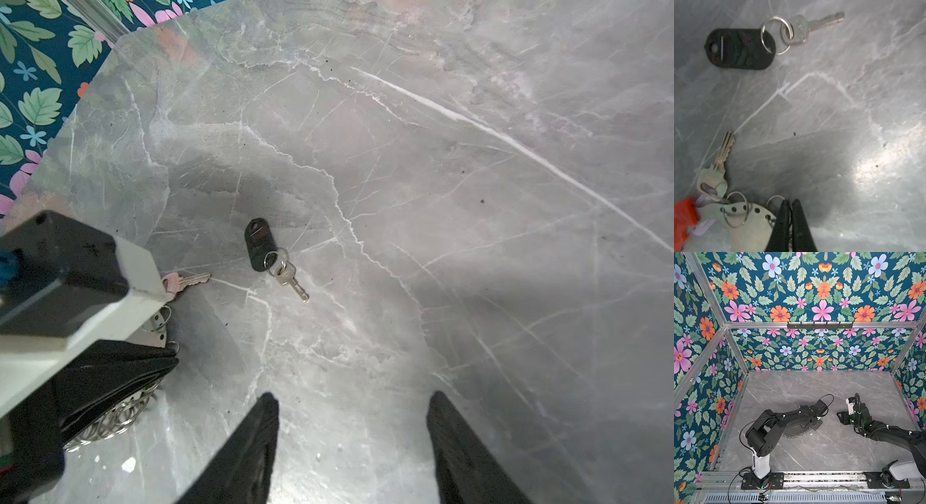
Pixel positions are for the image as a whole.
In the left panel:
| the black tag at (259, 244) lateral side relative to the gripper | Left |
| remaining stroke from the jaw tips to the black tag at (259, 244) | 0.14 m |
